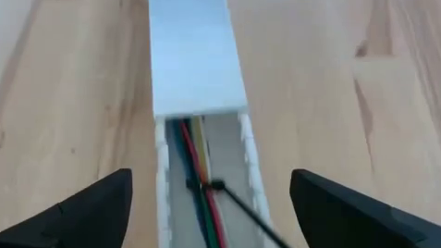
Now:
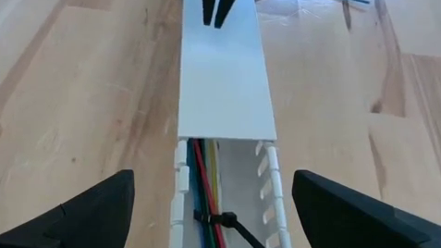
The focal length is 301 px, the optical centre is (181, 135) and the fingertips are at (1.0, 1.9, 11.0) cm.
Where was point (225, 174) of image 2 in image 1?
[212, 142]
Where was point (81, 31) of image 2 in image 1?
[61, 23]
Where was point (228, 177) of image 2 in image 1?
[215, 144]
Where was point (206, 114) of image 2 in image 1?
[178, 94]
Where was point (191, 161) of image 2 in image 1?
[178, 136]
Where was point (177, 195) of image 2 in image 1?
[160, 173]
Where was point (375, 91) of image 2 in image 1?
[360, 33]
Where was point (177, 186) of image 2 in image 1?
[159, 163]
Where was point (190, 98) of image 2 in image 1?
[162, 81]
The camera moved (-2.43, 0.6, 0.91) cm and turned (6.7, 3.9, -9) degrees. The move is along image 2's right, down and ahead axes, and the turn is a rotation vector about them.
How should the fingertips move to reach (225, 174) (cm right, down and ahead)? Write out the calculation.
Match in image 1: (212, 142)
Lens distortion: small
Corrected for the turn = (212, 142) rotated by (-6.7, -3.9, 9) degrees = (187, 180)
Shift in x = 187 - 225 = -38 px
Pixels from centre = 187 - 181 = 6 px
Depth = (focal length * move right - pixels from centre * move ahead) / shift = (301 * (-2.43) - 6 * 0.91) / (-38) = (-731.43 - 5.46) / (-38) = -736.89 / (-38) = 19.4 cm
Right of the camera = (x - centre x) * depth / focal length = (225 - 181) * 19.4 / 301 = 2.8 cm
Down from the camera = (y - centre y) * depth / focal length = (174 - 135) * 19.4 / 301 = 2.5 cm
From the fingertips = (right, down, depth) - fingertips = (2.8, 2.5, 19.4) - (1.0, 1.9, 11.0) = (1.8, 0.6, 8.4) cm
Between the fingers? no
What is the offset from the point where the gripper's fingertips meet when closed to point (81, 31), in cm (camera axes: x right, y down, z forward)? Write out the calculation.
Match in image 1: (61, 23)
Lens distortion: small
Corrected for the turn = (61, 23) rotated by (-6.7, -3.9, 9) degrees = (58, 40)
Shift in x = 58 - 81 = -23 px
Pixels from centre = 58 - 181 = -123 px
Depth = (focal length * move right - pixels from centre * move ahead) / shift = (301 * (-2.43) - (-123) * 0.91) / (-23) = (-731.43 - (-111.93)) / (-23) = -619.5 / (-23) = 26.9 cm
Right of the camera = (x - centre x) * depth / focal length = (81 - 181) * 26.9 / 301 = -8.9 cm
Down from the camera = (y - centre y) * depth / focal length = (31 - 135) * 26.9 / 301 = -9.3 cm
From the fingertips = (right, down, depth) - fingertips = (-8.9, -9.3, 26.9) - (1.0, 1.9, 11.0) = (-9.9, -11.2, 15.9) cm
Between the fingers? no
